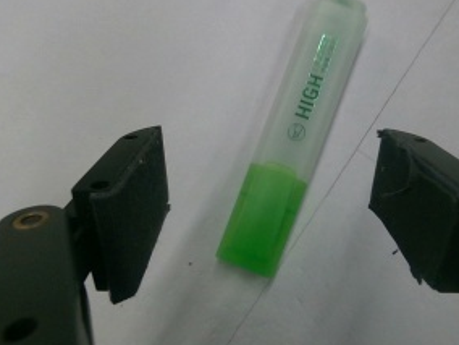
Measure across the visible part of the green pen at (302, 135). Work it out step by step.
True size: about 2.4 cm
Opposite edges: (267, 122), (323, 143)
Apparent size = sqrt((323 - 267)^2 + (143 - 122)^2) = 60 px
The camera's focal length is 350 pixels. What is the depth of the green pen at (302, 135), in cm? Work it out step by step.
Depth = focal length * true size / apparent size = 350 * 2.4 / 60 = 14.0 cm
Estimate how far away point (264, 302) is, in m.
0.14
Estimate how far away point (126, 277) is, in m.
0.09
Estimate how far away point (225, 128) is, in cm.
15.6
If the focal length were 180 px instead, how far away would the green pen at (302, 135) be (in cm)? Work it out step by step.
Depth = focal length * true size / apparent size = 180 * 2.4 / 60 = 7.2 cm
